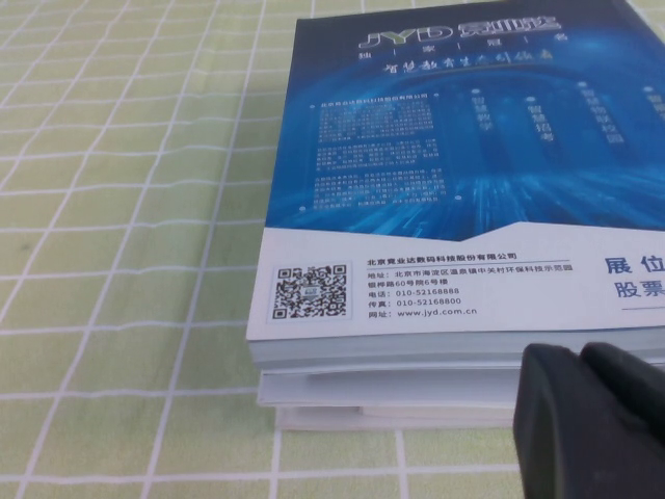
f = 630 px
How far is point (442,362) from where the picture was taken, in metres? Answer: Around 0.221m
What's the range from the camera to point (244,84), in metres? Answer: Around 0.494m
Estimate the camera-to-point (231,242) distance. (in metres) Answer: Around 0.346m
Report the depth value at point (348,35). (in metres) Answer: Around 0.403m
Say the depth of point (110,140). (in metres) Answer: Around 0.443m
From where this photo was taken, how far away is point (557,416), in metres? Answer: Around 0.089m
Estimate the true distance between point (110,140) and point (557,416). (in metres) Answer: Around 0.411m
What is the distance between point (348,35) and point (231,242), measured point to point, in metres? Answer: Around 0.159m
